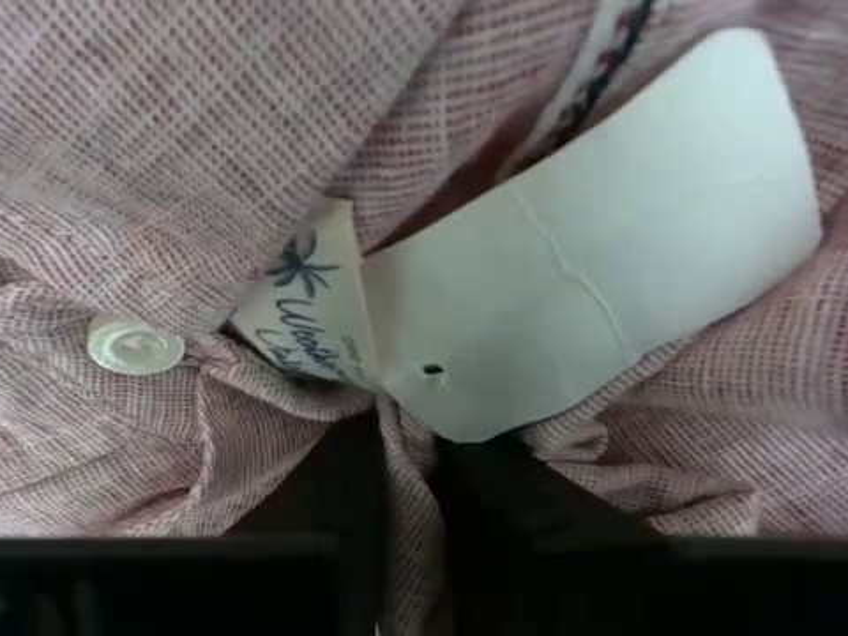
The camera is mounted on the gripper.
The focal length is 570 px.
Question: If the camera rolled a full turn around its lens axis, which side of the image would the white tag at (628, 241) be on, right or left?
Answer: right

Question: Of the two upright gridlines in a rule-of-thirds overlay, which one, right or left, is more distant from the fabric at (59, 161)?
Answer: right

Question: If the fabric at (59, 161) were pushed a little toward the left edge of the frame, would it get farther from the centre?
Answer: yes

